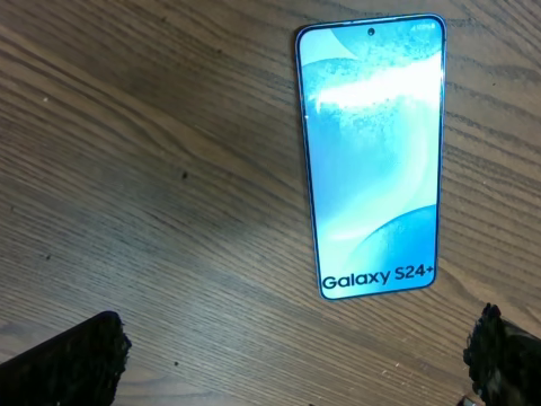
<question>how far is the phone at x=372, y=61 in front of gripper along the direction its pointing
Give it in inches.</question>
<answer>Still 4.8 in.</answer>
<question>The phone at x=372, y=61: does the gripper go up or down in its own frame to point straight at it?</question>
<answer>Shift up.</answer>
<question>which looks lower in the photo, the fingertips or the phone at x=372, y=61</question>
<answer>In the photo, the fingertips appear lower than the phone at x=372, y=61.</answer>
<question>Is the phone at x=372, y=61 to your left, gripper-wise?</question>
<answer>No.</answer>
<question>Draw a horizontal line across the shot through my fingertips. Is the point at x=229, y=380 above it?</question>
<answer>No.</answer>
